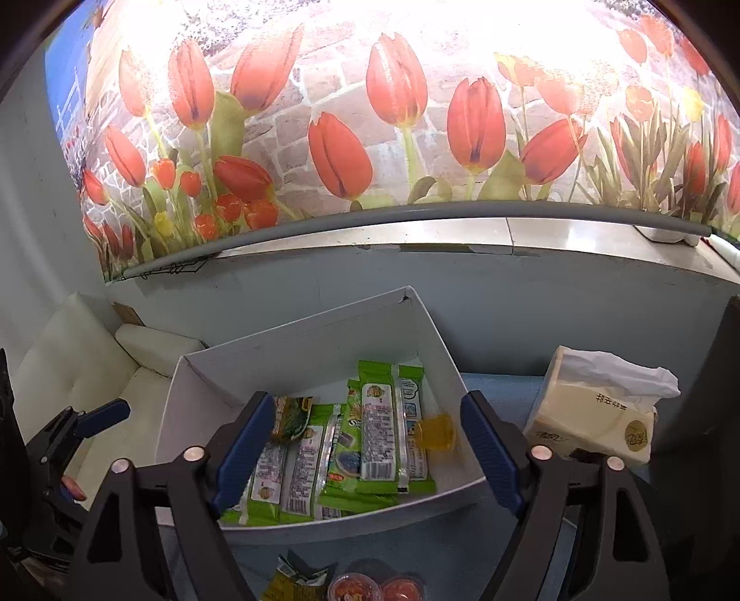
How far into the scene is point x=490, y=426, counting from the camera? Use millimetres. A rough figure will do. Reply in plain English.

Along the camera's viewing axis, point x=490, y=426 is 86 millimeters out.

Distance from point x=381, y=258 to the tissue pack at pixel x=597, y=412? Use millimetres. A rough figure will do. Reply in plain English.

The distance separating the tissue pack at pixel x=597, y=412 and point x=381, y=258 is roughly 309 millimeters.

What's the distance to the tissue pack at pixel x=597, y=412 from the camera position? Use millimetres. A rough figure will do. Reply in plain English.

In this image, the depth of the tissue pack at pixel x=597, y=412 is roughly 177 millimeters.

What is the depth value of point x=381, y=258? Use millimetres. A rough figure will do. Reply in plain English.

Along the camera's viewing axis, point x=381, y=258 is 368 millimeters out.

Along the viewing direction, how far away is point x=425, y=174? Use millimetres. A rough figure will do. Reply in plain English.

The camera is separated from point x=425, y=174 by 263 millimeters.

